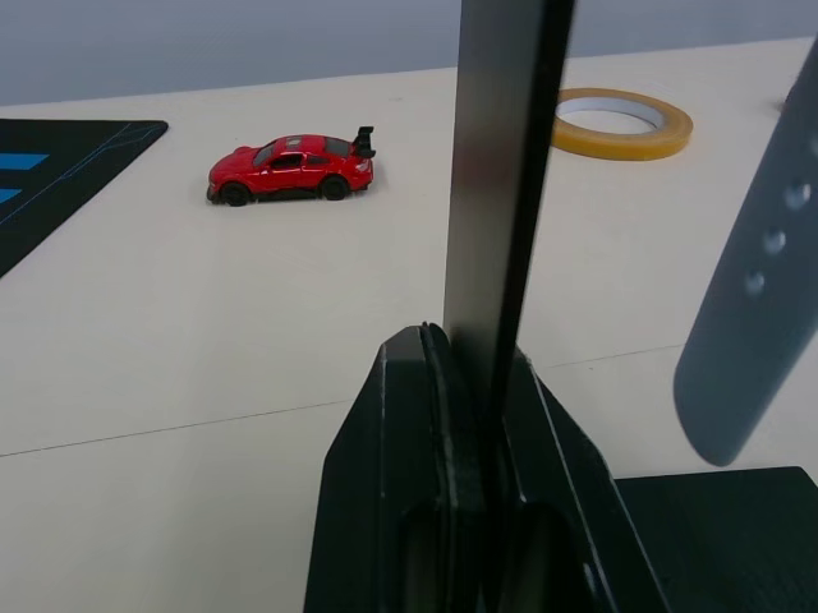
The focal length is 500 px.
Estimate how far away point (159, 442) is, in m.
0.176
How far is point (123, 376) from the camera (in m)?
0.200
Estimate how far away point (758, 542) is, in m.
0.132
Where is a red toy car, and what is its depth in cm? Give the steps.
Position in the image: (330, 166)
Edges: (210, 181), (371, 160)
Size in pixels = √((371 − 210)² + (181 − 160)²) = 162 px
True size ≈ 9.9 cm
Distance = focal length × true size / size in pixels = 500 × 9.9 / 162 = 30.6 cm
